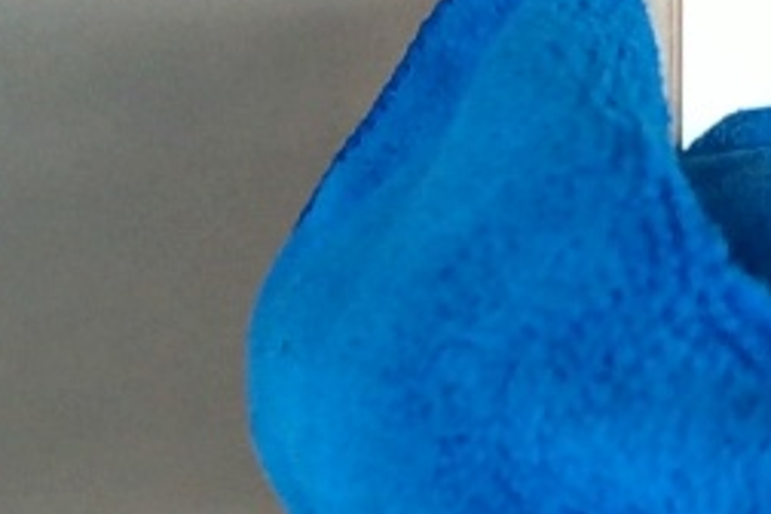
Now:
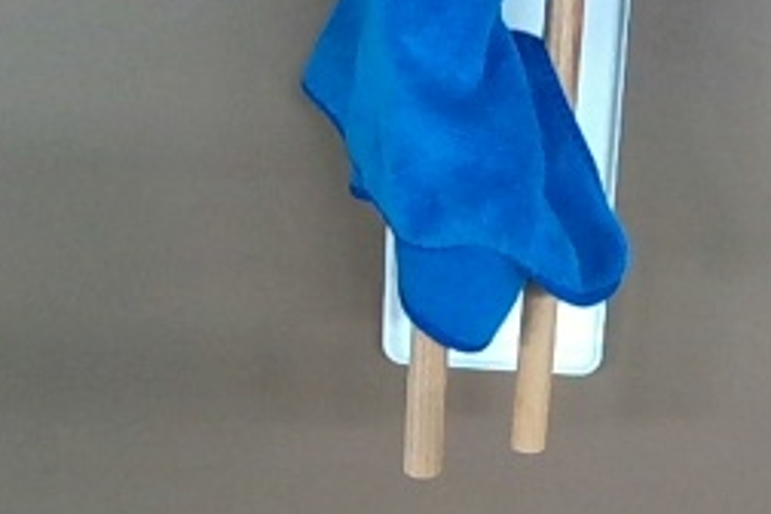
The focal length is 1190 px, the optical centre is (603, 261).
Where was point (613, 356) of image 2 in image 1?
out of view
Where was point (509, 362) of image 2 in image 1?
out of view
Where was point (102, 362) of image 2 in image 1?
out of view
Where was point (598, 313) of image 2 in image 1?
out of view
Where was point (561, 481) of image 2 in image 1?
out of view
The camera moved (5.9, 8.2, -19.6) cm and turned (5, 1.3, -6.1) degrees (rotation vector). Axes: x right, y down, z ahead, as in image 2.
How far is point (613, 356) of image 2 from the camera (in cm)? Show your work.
In image 1: out of view, so can't triangulate
Depth by eye ≈ 59.1 cm
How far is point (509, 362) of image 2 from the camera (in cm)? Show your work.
In image 1: out of view, so can't triangulate
Depth by eye ≈ 57.8 cm
